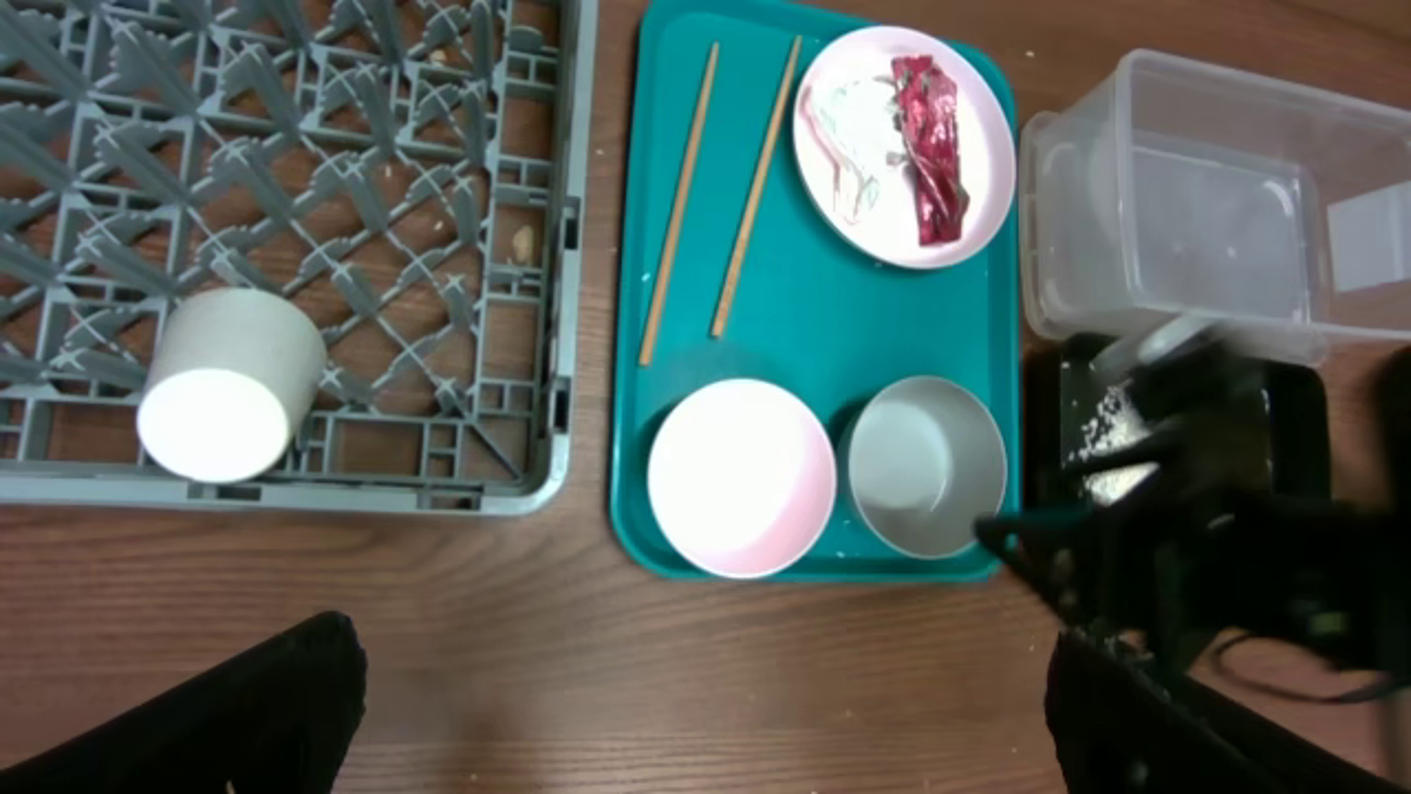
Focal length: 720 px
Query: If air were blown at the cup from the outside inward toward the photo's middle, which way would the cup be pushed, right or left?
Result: Right
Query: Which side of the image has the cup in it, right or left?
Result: Left
